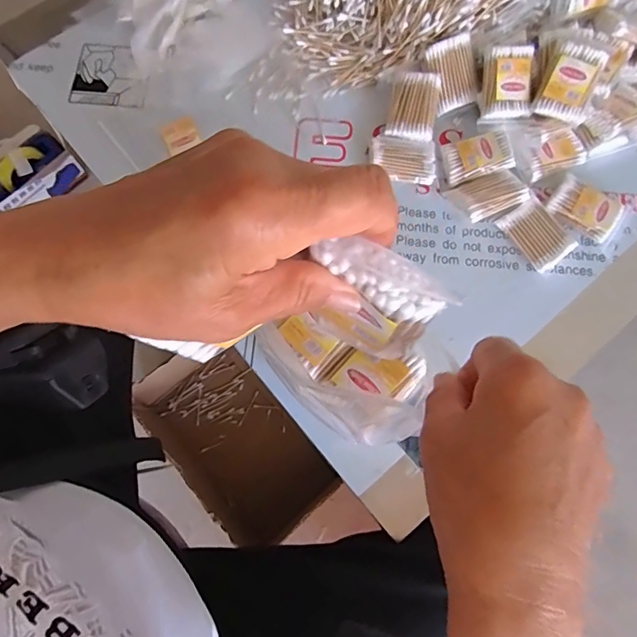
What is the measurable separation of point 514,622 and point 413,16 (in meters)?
0.587

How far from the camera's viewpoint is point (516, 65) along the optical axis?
20.12 inches

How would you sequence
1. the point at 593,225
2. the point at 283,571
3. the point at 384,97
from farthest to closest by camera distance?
the point at 384,97
the point at 593,225
the point at 283,571

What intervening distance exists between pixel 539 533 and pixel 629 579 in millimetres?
986

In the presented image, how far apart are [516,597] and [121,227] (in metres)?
0.184

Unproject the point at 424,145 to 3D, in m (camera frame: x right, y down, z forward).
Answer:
(0.122, -0.198, 0.530)

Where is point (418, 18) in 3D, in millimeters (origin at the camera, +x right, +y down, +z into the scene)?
(114, -344, 531)

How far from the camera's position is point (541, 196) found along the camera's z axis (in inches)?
21.40

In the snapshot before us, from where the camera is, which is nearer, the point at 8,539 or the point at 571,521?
the point at 571,521

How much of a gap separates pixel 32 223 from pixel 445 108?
0.512 metres

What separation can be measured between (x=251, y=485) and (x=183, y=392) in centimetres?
22.2

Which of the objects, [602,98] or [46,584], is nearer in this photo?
[46,584]

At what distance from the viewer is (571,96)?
498 millimetres

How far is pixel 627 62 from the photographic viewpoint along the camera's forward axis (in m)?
0.539

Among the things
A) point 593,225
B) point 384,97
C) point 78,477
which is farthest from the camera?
point 384,97

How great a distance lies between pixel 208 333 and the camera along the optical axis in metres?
0.166

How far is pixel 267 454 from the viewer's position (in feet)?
2.911

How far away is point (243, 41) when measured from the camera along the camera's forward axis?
0.587 m

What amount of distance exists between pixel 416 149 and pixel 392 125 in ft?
0.127

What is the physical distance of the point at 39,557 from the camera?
0.207m

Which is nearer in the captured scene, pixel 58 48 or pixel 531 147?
pixel 531 147

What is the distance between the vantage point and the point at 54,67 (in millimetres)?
584

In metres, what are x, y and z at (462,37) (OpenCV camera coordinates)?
(0.163, -0.319, 0.525)
